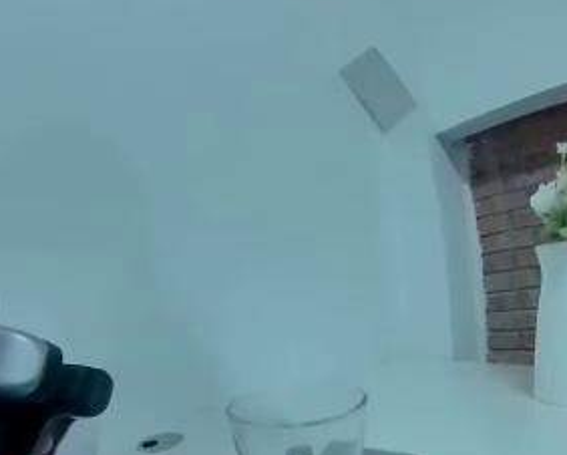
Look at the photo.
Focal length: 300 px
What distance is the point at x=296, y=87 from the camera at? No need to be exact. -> About 81 cm from the camera.
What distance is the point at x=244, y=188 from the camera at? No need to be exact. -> About 65 cm from the camera.
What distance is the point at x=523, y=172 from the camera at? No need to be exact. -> About 75 cm from the camera.
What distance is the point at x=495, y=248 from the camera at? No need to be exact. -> About 79 cm from the camera.
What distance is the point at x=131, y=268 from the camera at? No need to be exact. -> About 49 cm from the camera.
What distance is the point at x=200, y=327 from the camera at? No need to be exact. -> About 52 cm from the camera.
